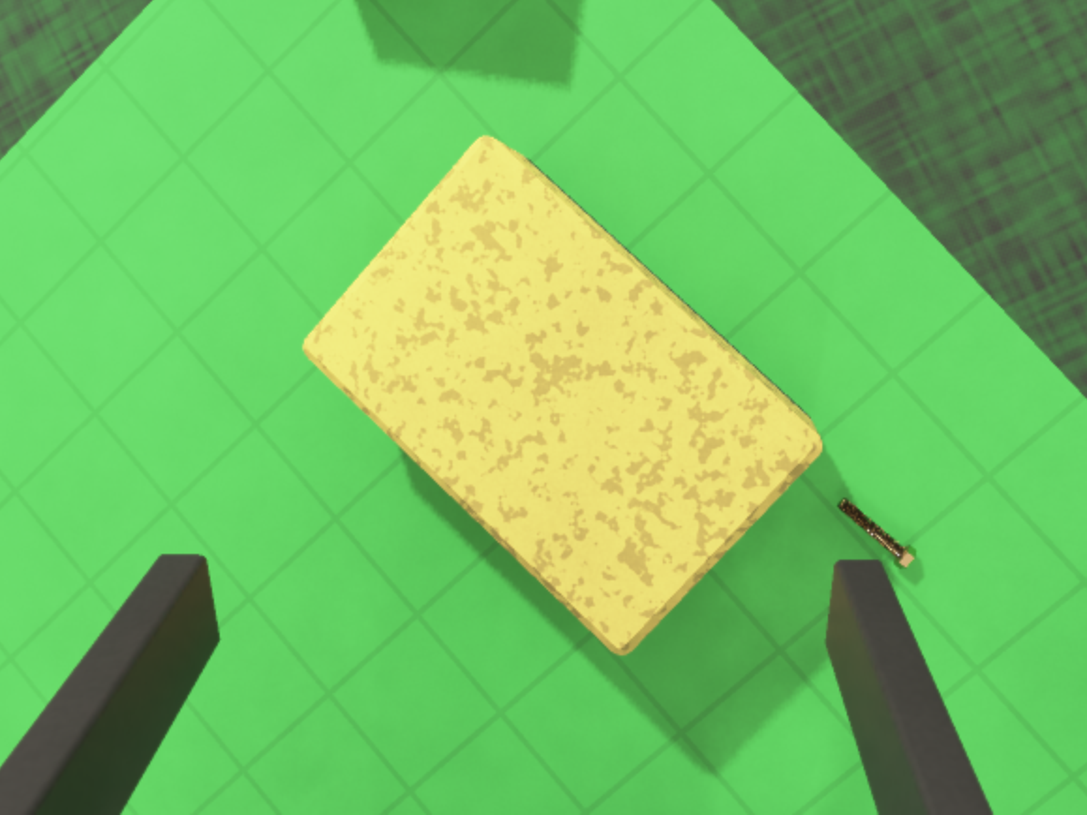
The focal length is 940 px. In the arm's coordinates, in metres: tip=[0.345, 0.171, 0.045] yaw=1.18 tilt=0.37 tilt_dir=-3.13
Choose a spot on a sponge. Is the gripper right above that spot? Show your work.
Sponge: pixel (562, 393)
Spot straight below the gripper: (600, 491)
Offset right in the image: about -0.008 m
Offset up in the image: about 0.018 m
Image right, in the arm's axes = (cos(yaw), sin(yaw)) = (cos(1.18), sin(1.18)) = (0.381, 0.925)
Image up, in the arm's axes = (-sin(yaw), cos(yaw)) = (-0.925, 0.381)
Move = offset right * image right + offset up * image up = -0.008 * (0.381, 0.925) + 0.018 * (-0.925, 0.381) = (-0.020, -0.001) m
Target = tip + move = (0.345, 0.171) + (-0.020, -0.001) = (0.325, 0.170) m
Length of the move = sqrt((-0.020)^2 + (-0.001)^2) = 0.02002 m
Lined up (within 0.02 m)? 0.02002 >= 0.02, so no
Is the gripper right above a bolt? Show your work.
Bolt: pixel (879, 534)
Spot straight below the gripper: (600, 491)
Offset right in the image: about 0.056 m
Offset up in the image: about -0.013 m
Image right, in the arm's axes = (cos(yaw), sin(yaw)) = (cos(1.18), sin(1.18)) = (0.381, 0.925)
Image up, in the arm's axes = (-sin(yaw), cos(yaw)) = (-0.925, 0.381)
Move = offset right * image right + offset up * image up = 0.056 * (0.381, 0.925) + (-0.013) * (-0.925, 0.381) = (0.033, 0.047) m
Target = tip + move = (0.345, 0.171) + (0.033, 0.047) = (0.378, 0.218) m
Length of the move = sqrt(0.033^2 + 0.047^2) = 0.057 m
Lined up (within 0.02 m)? 0.057 >= 0.02, so no
